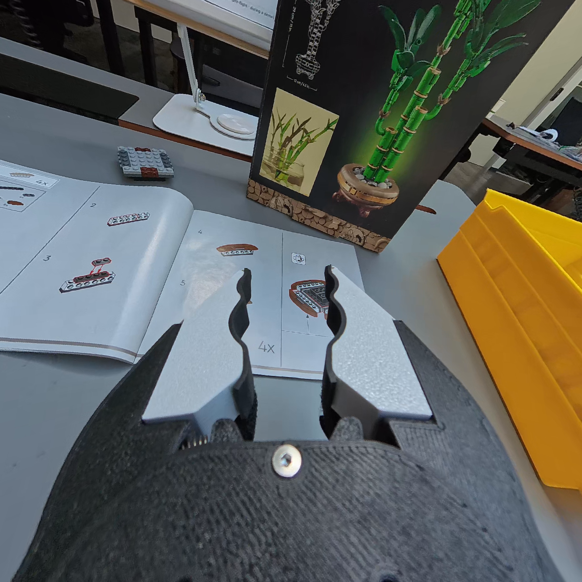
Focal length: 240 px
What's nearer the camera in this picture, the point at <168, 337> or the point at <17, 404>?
the point at <168, 337>
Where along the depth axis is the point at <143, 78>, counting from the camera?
2.26 m
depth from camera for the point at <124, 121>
0.34 m
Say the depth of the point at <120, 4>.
3.01 m
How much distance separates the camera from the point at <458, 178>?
3.28 m
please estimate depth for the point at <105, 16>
1.30 m
